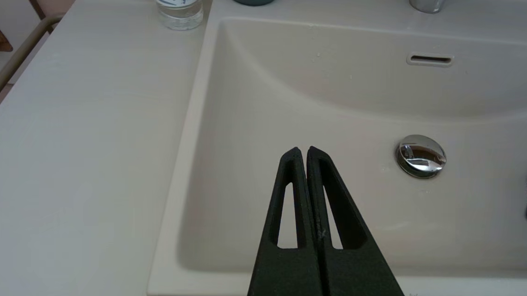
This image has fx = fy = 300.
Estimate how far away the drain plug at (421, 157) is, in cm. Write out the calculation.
Real size ≈ 6.9 cm
Edges: (398, 144), (442, 169)
Apparent size = √((442 − 398)² + (169 − 144)²) = 51 px
Depth = focal length × real size ÷ apparent size = 300 × 6.9 ÷ 51 = 40.6 cm
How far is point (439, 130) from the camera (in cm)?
47.2
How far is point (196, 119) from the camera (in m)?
0.27
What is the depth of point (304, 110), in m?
0.47
